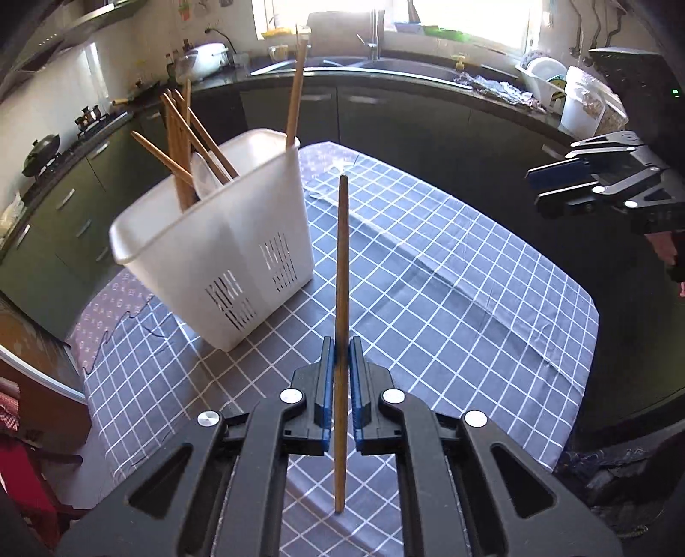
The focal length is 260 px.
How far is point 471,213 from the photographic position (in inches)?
13.50

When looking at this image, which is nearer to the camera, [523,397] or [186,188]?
[186,188]

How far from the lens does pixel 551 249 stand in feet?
2.422

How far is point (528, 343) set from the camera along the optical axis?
0.742 feet

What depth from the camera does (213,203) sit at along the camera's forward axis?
0.452 ft

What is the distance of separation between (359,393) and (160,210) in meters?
0.185

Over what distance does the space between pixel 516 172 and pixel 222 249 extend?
0.818m

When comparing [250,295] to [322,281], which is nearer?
[250,295]

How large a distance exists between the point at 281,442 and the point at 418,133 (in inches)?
32.30

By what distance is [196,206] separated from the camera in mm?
130

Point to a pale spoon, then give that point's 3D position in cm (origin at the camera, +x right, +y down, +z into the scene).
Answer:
(206,176), at (-10.0, -7.8, 16.9)

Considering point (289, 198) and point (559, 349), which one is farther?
point (559, 349)

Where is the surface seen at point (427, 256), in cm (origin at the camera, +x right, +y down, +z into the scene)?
(10.4, -2.9, 30.2)

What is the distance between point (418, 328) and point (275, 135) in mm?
216

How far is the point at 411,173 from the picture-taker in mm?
805

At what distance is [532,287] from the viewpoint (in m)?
0.268

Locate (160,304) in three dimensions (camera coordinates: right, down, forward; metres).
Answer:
(-0.228, 0.031, 0.278)

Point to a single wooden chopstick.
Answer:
(343, 266)

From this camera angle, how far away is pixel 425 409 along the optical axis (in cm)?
7.3
